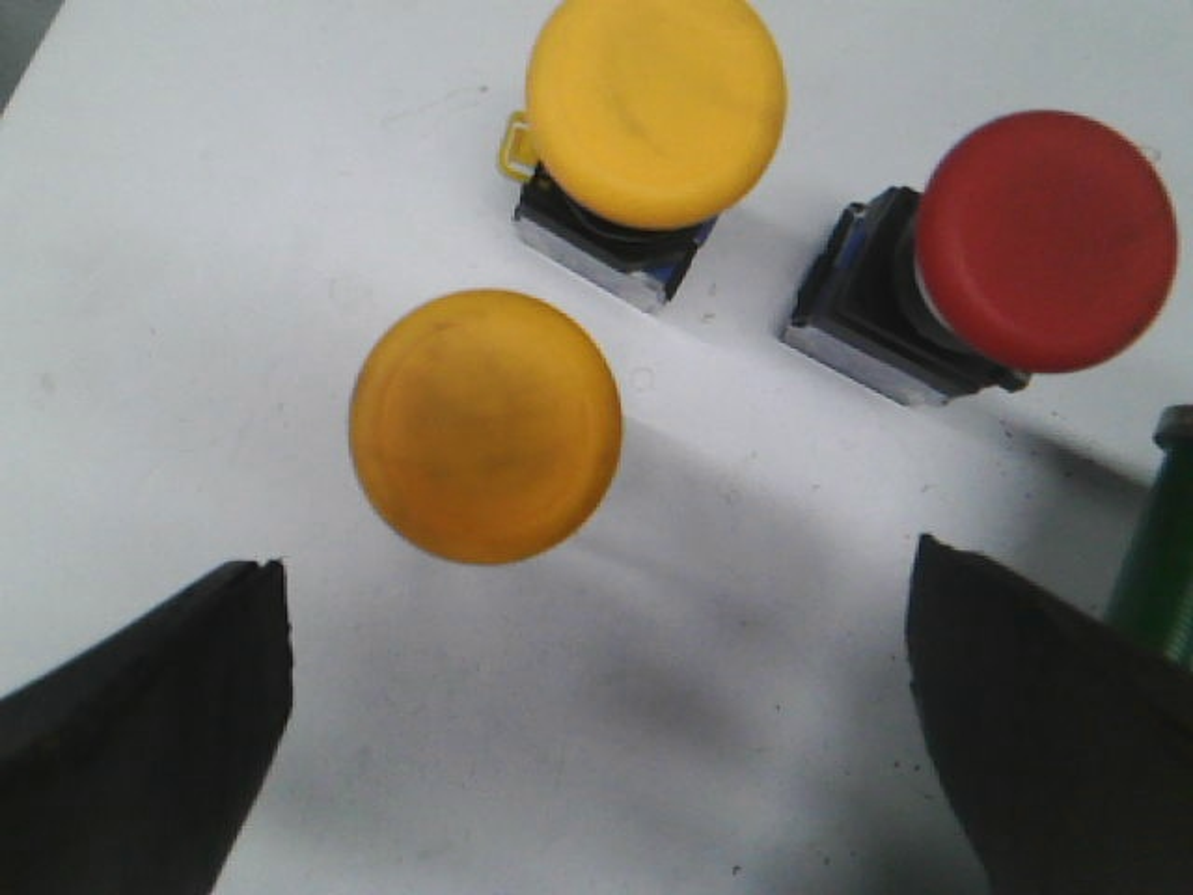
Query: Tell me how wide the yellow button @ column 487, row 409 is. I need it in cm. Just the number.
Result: 3.8
